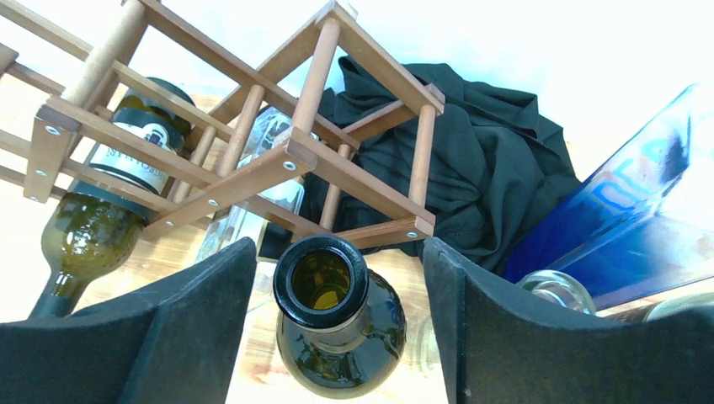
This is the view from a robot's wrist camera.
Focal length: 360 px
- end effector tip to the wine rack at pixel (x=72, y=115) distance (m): 0.187
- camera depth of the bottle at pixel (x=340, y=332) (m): 0.117
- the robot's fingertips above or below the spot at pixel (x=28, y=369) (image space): above
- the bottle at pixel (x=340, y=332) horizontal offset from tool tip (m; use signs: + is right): 0.002
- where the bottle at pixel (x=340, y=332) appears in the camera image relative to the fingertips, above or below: below
